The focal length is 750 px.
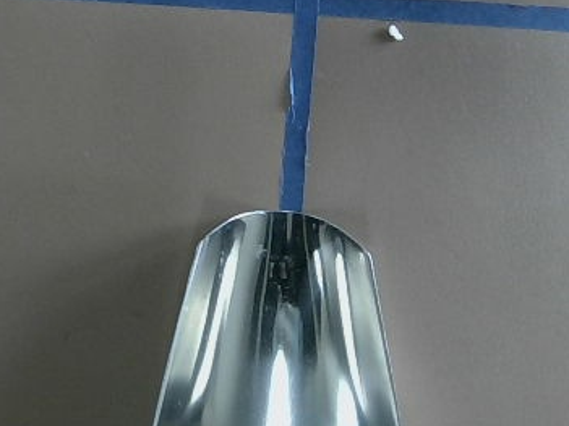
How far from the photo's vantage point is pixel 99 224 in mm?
318

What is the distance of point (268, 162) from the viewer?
0.32m

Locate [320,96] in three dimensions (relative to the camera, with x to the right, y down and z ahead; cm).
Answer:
(1.5, -4.9, 31.6)

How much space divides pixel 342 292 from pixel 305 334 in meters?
0.02

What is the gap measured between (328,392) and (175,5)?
171mm

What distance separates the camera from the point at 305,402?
0.999 ft

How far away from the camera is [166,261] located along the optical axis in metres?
0.32

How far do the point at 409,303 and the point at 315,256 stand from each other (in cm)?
4.7

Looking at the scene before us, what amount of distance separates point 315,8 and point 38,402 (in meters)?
0.21

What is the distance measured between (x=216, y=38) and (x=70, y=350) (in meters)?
0.15

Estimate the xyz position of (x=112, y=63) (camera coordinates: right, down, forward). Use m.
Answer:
(-0.073, -0.064, 0.313)

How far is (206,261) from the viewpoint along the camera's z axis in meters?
0.31

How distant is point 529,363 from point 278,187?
12.9 centimetres

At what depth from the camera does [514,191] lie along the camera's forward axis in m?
0.32

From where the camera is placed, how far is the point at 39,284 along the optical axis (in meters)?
0.32

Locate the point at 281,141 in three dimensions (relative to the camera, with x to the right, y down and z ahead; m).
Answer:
(-0.001, -0.030, 0.317)

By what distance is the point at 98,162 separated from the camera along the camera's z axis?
1.037ft

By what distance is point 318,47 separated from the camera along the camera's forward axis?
314 mm
